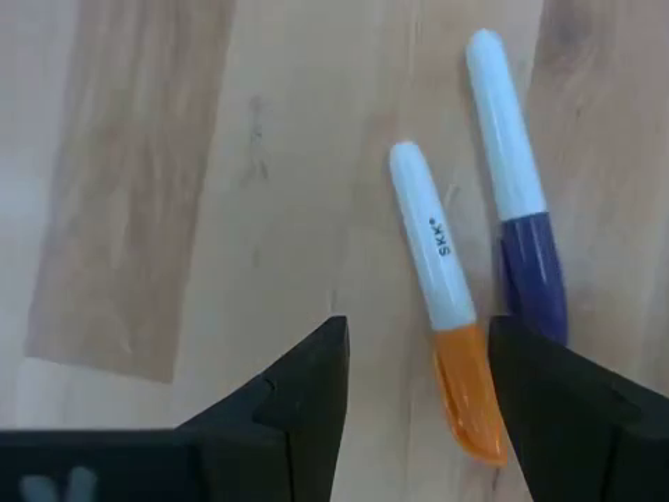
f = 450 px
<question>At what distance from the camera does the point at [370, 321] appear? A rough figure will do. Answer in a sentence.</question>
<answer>The point at [370, 321] has a depth from the camera of 5in.</answer>
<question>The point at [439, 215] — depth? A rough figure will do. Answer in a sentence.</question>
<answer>The point at [439, 215] appears at a camera distance of 5in.</answer>
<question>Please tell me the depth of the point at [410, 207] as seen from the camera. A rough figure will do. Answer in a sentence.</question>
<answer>The distance between the lens and the point at [410, 207] is 5in.</answer>
